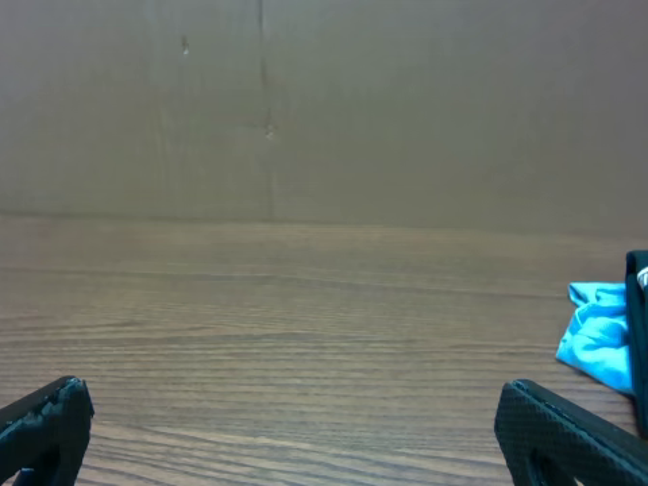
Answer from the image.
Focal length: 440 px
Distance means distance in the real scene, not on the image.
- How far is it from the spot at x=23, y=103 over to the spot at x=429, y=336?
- 62.4cm
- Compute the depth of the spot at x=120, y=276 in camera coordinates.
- 50.2cm
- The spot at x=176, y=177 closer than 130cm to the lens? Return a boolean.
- true
